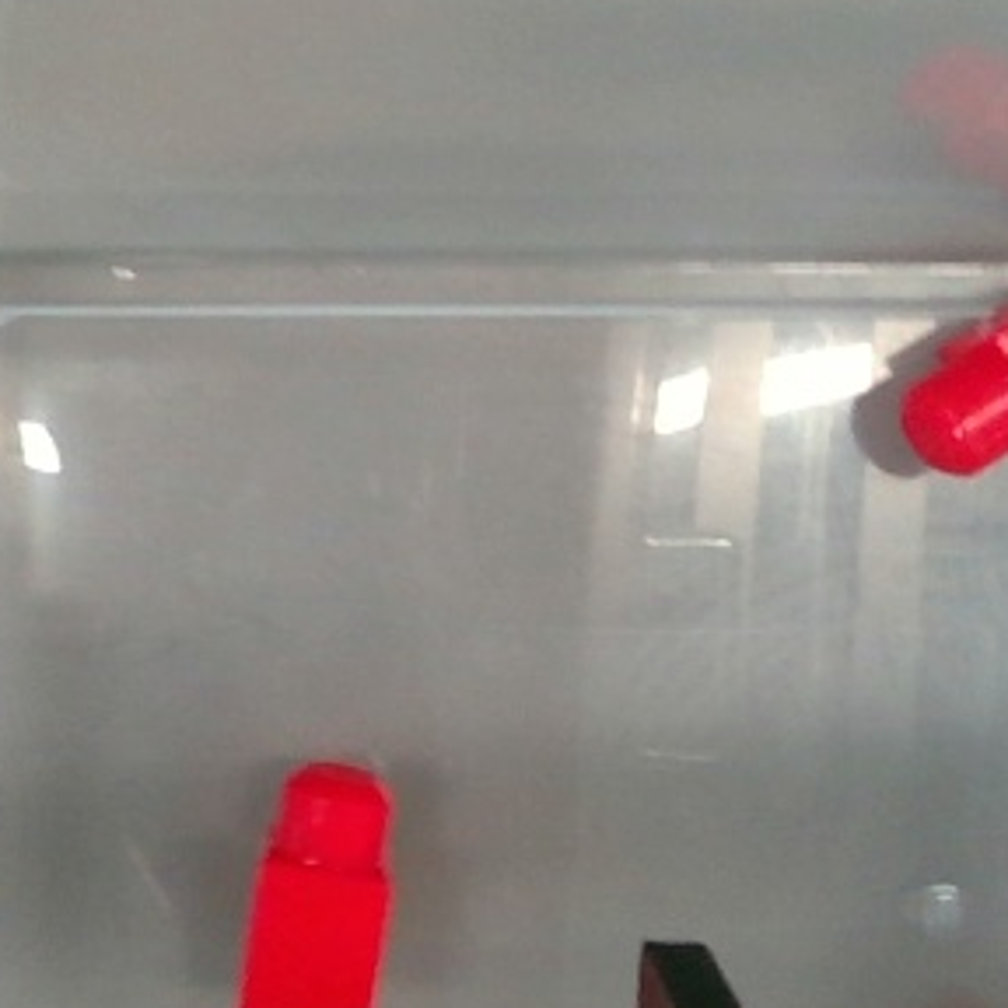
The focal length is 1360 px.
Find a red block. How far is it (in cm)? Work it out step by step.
Position in the image: (320, 901)
Edge pixels: (252, 887), (391, 906)
Apparent size = sqrt((391 - 252)^2 + (906 - 887)^2) = 140 px
Real size: about 3.2 cm
Depth = focal length * real size / apparent size = 1360 * 3.2 / 140 = 31.1 cm
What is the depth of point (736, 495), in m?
0.339
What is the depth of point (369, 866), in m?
0.316
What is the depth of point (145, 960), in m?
0.348
